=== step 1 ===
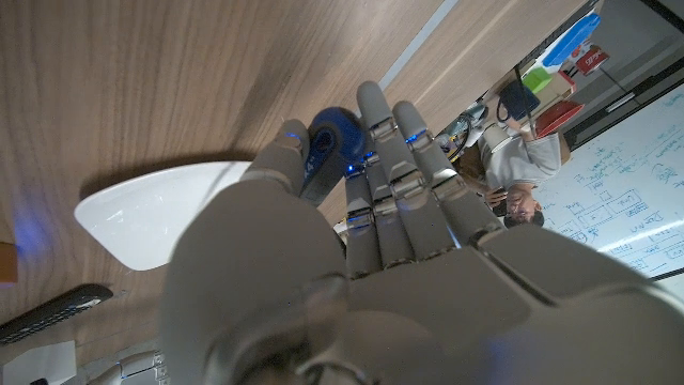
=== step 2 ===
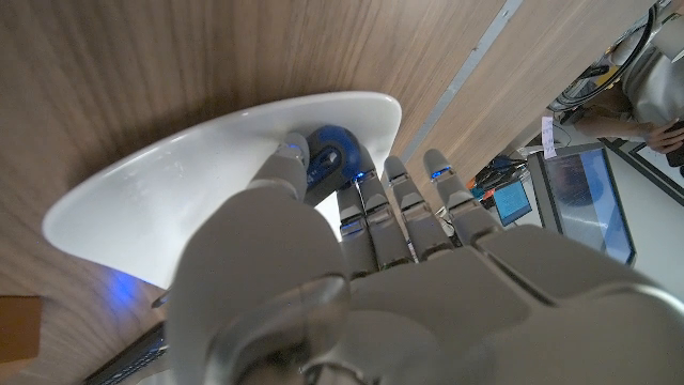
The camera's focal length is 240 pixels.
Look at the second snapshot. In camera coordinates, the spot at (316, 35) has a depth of twelve centimetres.
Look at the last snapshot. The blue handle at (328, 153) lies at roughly thirteen centimetres from the camera.
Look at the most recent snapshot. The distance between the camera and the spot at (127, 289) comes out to twenty centimetres.
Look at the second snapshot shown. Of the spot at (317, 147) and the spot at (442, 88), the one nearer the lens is the spot at (317, 147).
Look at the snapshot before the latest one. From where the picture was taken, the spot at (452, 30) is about twenty-eight centimetres away.
